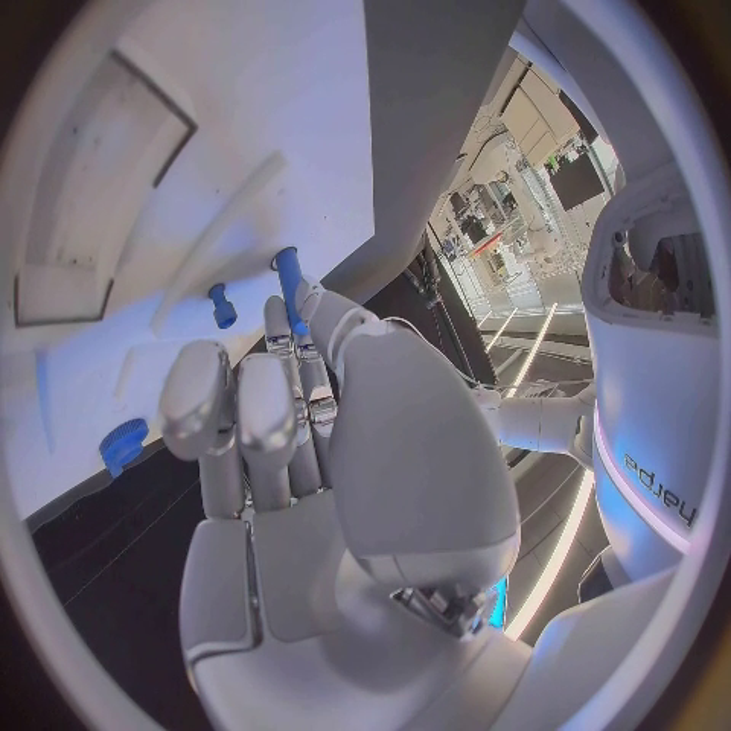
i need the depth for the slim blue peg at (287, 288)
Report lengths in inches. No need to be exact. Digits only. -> 5
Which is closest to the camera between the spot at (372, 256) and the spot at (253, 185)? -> spot at (253, 185)
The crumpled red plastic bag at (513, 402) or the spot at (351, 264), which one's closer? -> Not in frame
